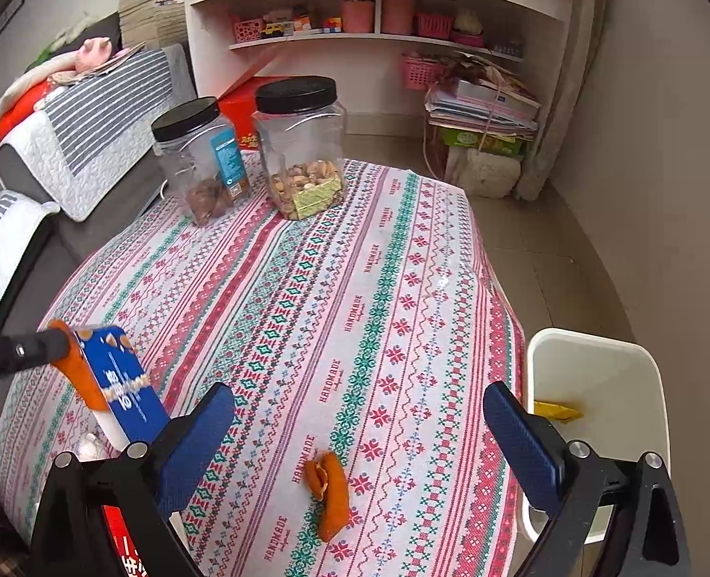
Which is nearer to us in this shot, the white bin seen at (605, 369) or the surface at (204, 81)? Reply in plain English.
Between the white bin seen at (605, 369) and the surface at (204, 81), the one more in the foreground is the white bin seen at (605, 369).

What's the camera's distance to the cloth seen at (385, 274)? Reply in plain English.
Along the camera's viewing axis, the cloth seen at (385, 274) is 12.5 in out.

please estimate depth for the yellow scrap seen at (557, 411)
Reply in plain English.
In this image, the depth of the yellow scrap seen at (557, 411) is roughly 14.5 in.

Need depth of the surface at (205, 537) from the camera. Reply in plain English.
The surface at (205, 537) appears at a camera distance of 6.3 in.

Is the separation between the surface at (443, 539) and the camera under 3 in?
No

